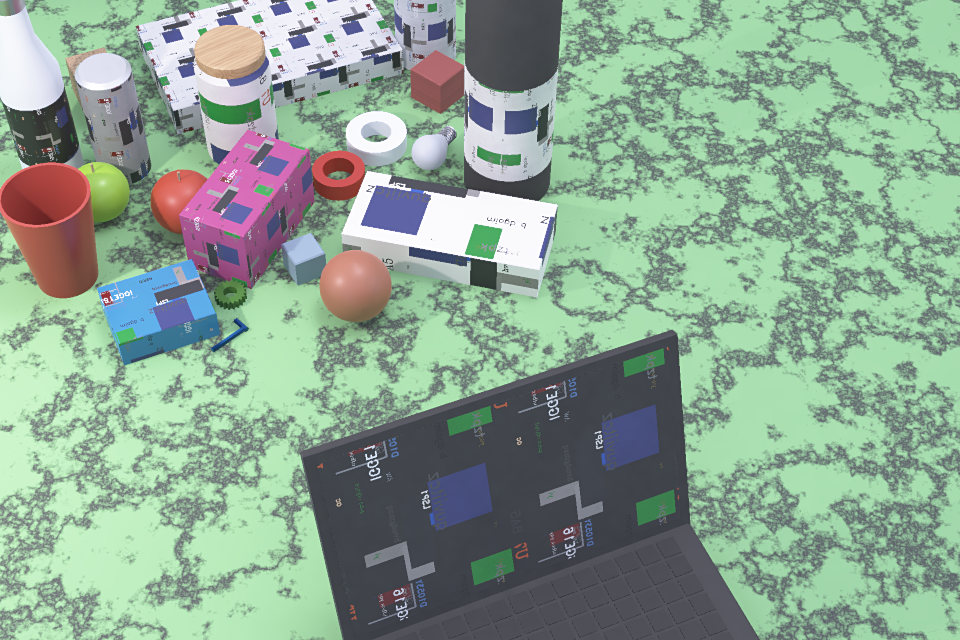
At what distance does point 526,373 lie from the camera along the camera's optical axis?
4.437 ft

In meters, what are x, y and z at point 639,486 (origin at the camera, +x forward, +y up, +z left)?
(1.198, -0.134, -0.128)

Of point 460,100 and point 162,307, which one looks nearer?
point 162,307

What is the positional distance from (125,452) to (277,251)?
261 mm

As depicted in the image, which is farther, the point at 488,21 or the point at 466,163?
the point at 466,163

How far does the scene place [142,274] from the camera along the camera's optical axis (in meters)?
1.381

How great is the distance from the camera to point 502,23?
1.310m

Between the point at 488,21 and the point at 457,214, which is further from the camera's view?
the point at 457,214

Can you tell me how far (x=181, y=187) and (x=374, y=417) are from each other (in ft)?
0.995

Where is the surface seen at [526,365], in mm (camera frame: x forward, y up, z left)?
(1358, -42, -42)

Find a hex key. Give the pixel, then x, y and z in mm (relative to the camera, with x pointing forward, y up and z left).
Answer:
(231, 336), at (1369, -15, 229)

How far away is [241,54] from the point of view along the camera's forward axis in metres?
1.426

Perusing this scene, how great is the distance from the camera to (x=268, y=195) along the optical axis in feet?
4.567

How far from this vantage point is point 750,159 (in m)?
1.539

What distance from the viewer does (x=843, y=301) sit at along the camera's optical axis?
1.414 metres

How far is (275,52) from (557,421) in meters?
0.640

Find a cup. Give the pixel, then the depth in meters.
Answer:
(59,243), 1.336 meters

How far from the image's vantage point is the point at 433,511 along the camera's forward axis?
113.0 centimetres

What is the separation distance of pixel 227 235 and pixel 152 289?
85mm
